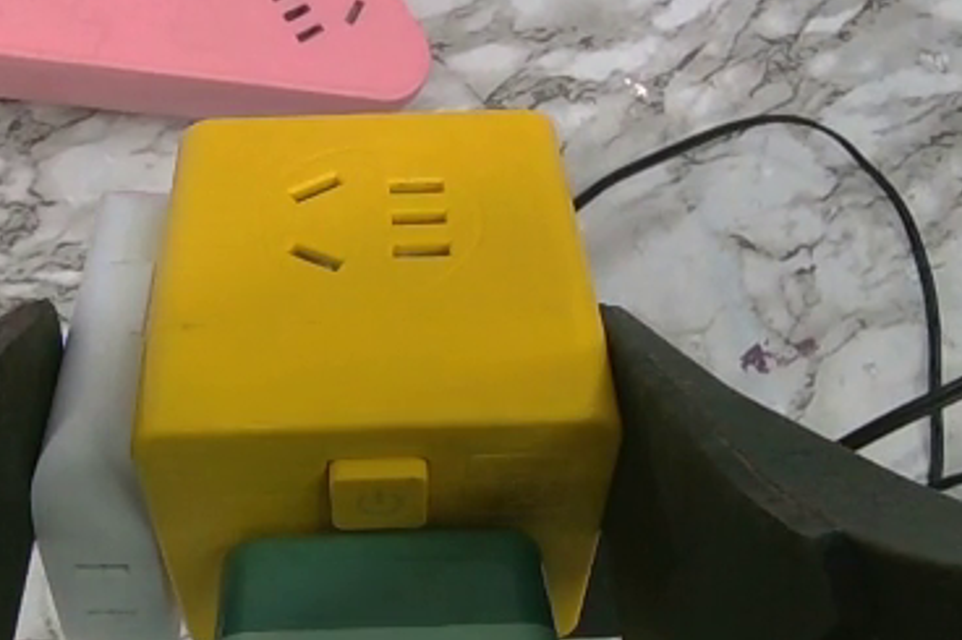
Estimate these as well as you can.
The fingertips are 14cm off the work surface.
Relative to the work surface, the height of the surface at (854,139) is 0cm.
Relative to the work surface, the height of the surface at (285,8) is 4cm.
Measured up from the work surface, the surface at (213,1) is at 4cm.
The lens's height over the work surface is 29cm.
